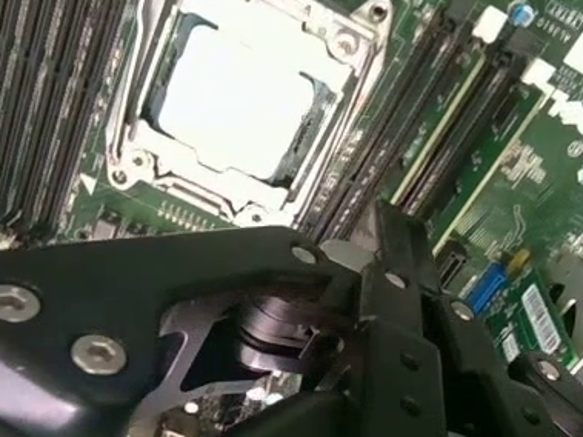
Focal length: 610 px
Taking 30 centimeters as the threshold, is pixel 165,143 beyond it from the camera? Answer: nope
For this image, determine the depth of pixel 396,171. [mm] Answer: It's 217 millimeters away.
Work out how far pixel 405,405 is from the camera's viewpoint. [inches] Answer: Close to 3.3 inches.
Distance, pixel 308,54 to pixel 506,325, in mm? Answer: About 112 millimeters, straight-line.
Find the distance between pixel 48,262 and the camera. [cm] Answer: The camera is 8.7 centimeters from pixel 48,262.
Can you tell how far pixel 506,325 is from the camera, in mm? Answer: 204 millimeters or so.
